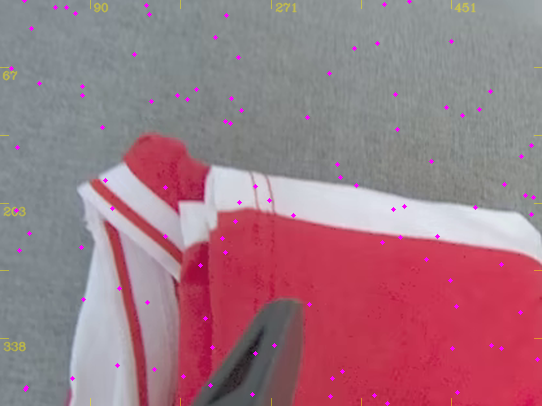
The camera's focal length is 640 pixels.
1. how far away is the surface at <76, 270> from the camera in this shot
Roughly 0.262m from the viewpoint.
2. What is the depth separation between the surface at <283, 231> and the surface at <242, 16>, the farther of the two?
Just about 0.088m.
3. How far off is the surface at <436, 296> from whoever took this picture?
About 0.223m from the camera.
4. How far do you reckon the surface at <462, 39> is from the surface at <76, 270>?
That's roughly 0.210m.
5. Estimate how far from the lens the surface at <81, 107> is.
It's about 0.278m away.
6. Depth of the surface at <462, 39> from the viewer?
I'd say 0.324m.
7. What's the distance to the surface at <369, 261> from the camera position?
Around 0.218m.
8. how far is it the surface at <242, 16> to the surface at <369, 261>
My estimate is 0.139m.
